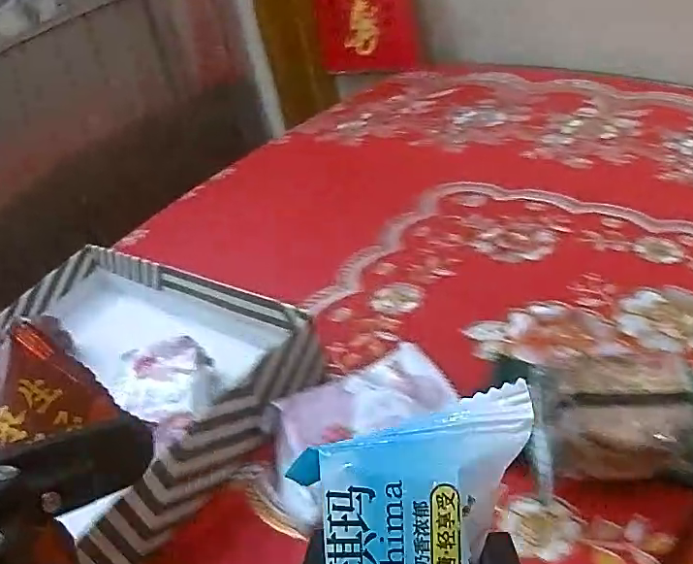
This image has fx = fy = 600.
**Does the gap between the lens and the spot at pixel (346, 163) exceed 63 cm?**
nope

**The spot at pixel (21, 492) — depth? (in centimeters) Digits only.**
9.9

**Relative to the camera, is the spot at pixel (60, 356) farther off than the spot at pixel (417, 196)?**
nope

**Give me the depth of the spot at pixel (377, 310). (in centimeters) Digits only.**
31.6

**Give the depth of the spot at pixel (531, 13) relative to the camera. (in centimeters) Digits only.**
62.8

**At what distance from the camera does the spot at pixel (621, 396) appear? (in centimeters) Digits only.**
18.9

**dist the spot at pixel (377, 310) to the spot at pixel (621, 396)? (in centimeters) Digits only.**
15.1

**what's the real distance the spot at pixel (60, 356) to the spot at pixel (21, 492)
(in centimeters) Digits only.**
6.1

